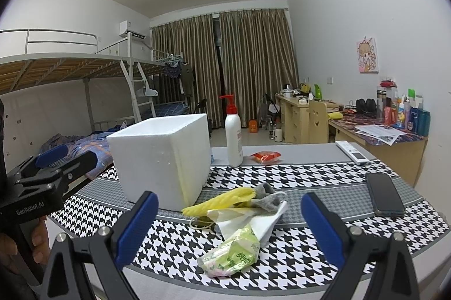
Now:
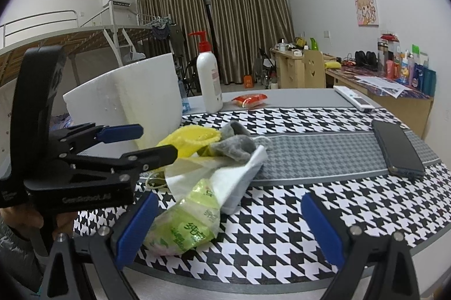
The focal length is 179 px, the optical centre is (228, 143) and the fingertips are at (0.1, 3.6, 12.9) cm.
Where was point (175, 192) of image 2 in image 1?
[224, 232]
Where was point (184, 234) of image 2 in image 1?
[236, 260]
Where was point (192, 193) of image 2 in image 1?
[241, 233]
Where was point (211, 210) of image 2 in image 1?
[255, 244]
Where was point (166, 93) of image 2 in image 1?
[202, 149]
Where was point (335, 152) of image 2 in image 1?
[334, 202]
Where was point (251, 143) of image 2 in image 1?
[278, 199]
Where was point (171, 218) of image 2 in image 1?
[227, 250]
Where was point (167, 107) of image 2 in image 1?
[201, 161]
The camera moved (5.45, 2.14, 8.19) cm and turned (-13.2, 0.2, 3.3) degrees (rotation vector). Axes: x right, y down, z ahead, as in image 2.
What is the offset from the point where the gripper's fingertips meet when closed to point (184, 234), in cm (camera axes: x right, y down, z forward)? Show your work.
In image 1: (236, 260)
Lens distortion: too large to triangulate
Estimated depth ≈ 13.8 cm
Right of the camera ≈ -3.9 cm
Down from the camera ≈ 8.0 cm
Offset = (right, down, depth) − fingertips = (-3.9, 8.0, 13.8) − (0.1, 3.6, 12.9) = (-4.0, 4.4, 0.9) cm
Between the fingers? no
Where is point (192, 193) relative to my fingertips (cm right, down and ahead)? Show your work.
In image 1: (241, 233)
Lens distortion: too large to triangulate
Estimated depth ≈ 15.4 cm
Right of the camera ≈ -3.3 cm
Down from the camera ≈ 4.5 cm
Offset = (right, down, depth) − fingertips = (-3.3, 4.5, 15.4) − (0.1, 3.6, 12.9) = (-3.4, 0.9, 2.5) cm
Between the fingers? no
